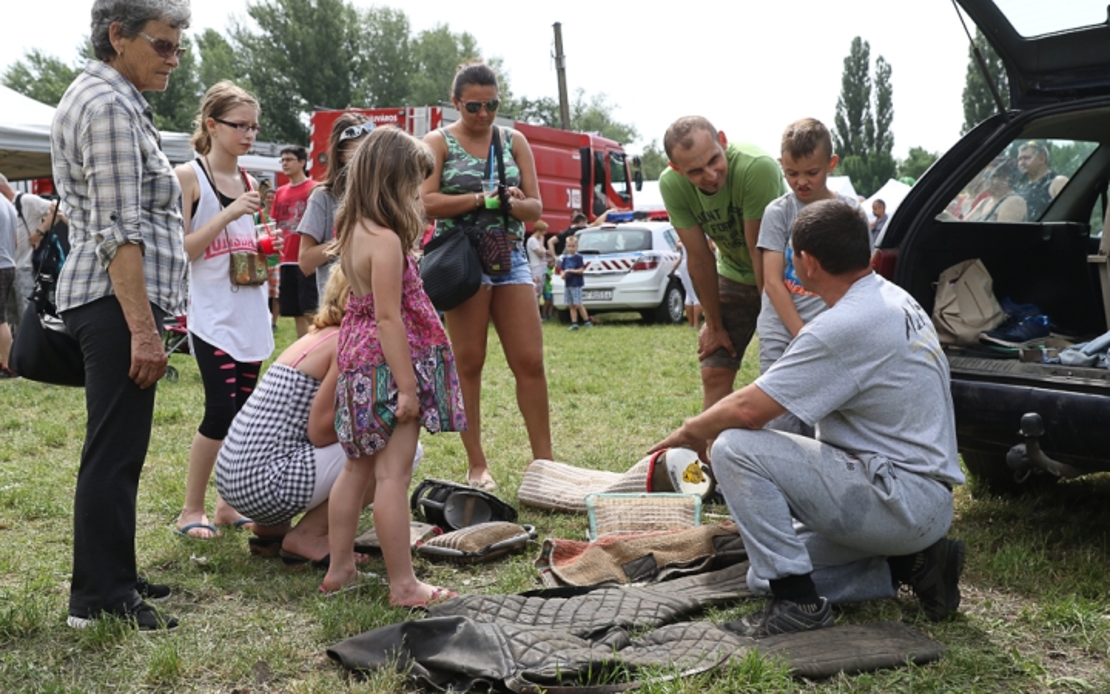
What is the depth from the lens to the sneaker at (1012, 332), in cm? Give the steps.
Edge pixels: (980, 340), (1049, 320)
True span parallel to the image plane ≈ 31.4 cm
Span in pixels = √((1049 − 980)² + (340 − 320)²) = 72 px
Focal length ≈ 1050 px
Distance = focal length × true span ÷ span in pixels = 1050 × 31.4 ÷ 72 = 457.9 cm
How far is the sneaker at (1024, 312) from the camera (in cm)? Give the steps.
Edge pixels: (1003, 311), (1041, 311)
True span parallel to the image plane ≈ 17.4 cm
Span in pixels = 1041 − 1003 = 38 px
Distance = focal length × true span ÷ span in pixels = 1050 × 17.4 ÷ 38 = 480.8 cm
